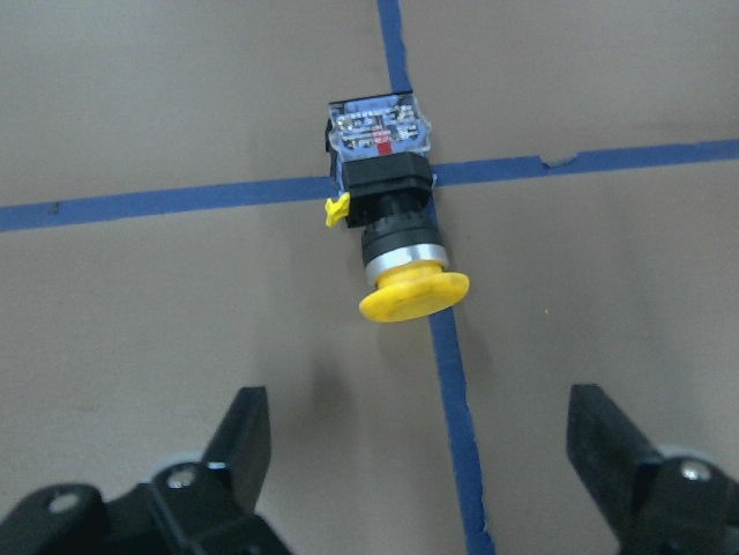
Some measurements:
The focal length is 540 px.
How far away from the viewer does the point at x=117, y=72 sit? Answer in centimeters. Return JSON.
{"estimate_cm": 22.0}
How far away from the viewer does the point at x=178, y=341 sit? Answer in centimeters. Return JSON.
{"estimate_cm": 19.5}
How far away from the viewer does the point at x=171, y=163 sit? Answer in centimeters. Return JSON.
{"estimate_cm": 21.3}
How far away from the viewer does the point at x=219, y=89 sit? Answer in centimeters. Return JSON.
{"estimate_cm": 22.3}
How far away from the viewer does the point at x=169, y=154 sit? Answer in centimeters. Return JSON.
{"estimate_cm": 21.3}
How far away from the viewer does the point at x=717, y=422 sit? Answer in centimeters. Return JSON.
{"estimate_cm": 20.7}
